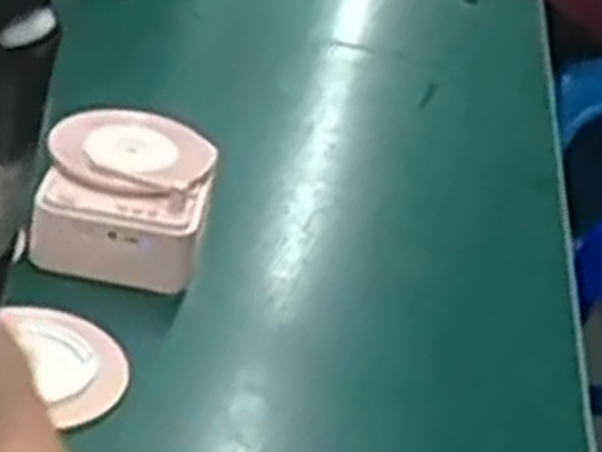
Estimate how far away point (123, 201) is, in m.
0.77
